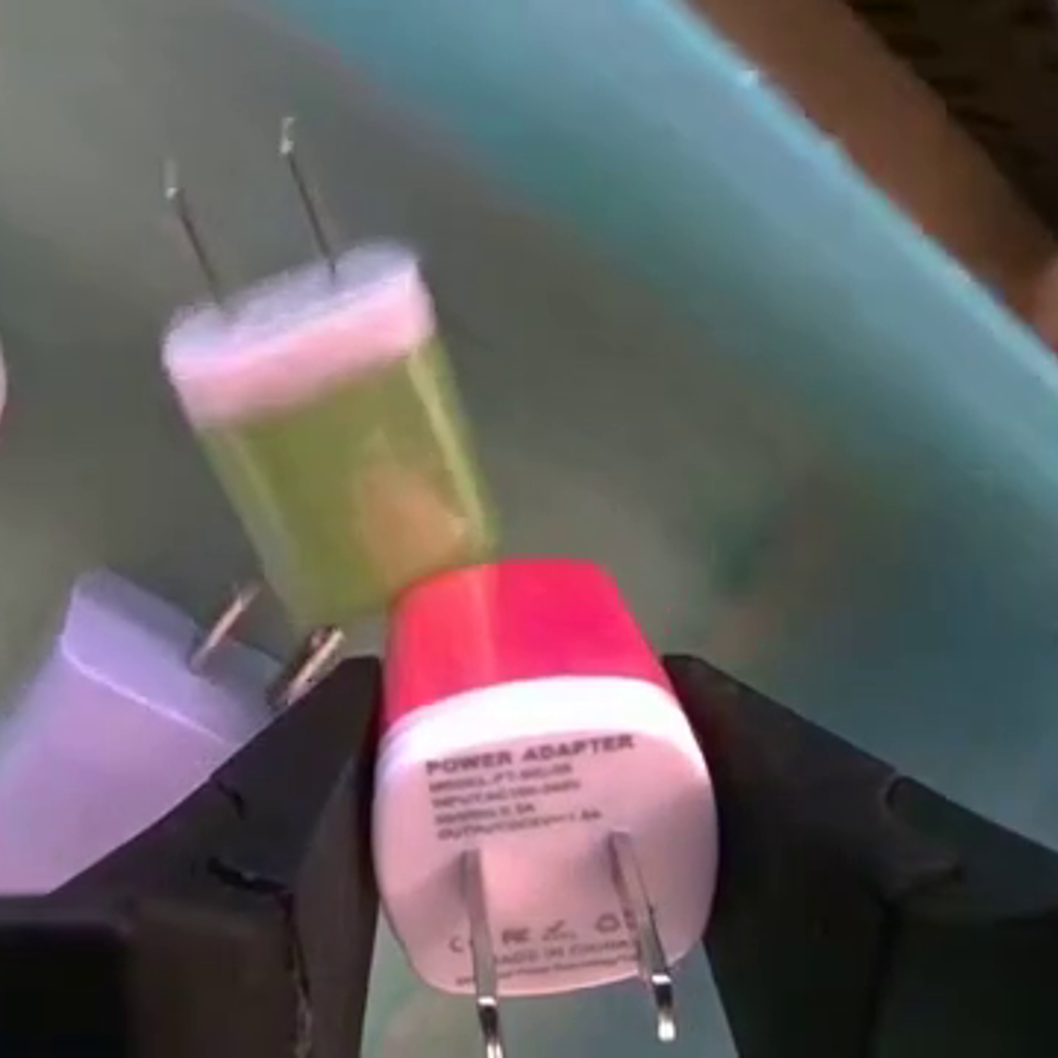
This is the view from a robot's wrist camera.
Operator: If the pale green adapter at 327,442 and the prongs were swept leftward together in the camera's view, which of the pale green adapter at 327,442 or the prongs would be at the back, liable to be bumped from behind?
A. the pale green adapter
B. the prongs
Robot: B
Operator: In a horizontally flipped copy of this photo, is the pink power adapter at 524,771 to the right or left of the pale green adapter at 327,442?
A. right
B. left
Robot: B
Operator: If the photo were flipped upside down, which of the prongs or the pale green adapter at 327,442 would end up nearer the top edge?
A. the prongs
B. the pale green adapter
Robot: A
